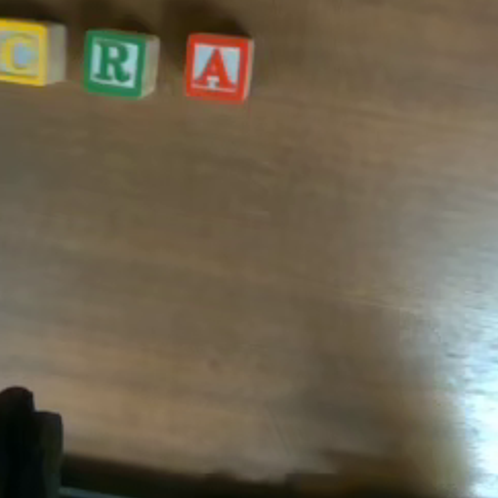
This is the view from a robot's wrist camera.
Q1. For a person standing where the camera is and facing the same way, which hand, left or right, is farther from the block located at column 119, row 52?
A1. right

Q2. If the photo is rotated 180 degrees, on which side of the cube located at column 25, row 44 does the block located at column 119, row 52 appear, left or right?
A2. left

